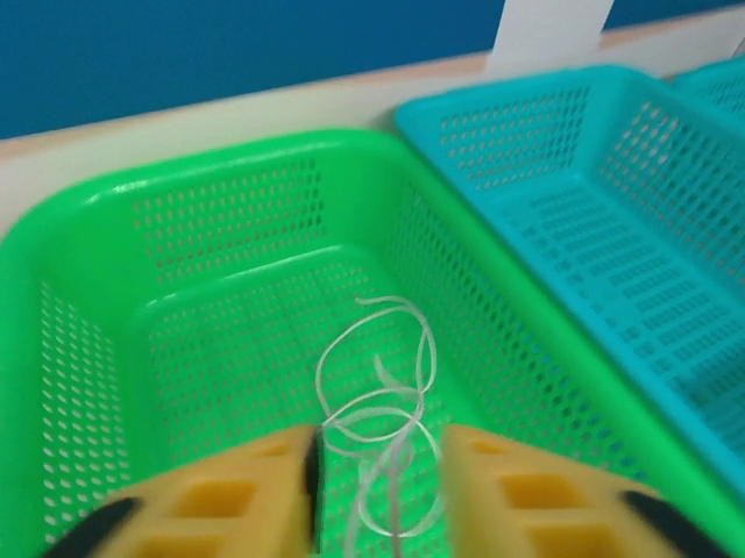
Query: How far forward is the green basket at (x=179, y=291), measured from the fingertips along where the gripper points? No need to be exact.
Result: ~23 centimeters.
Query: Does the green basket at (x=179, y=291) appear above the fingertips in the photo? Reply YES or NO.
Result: YES.
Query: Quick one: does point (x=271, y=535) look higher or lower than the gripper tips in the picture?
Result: Lower.
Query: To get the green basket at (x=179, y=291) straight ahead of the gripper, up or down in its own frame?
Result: Down.
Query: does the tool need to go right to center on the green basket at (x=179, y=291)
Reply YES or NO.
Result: NO.
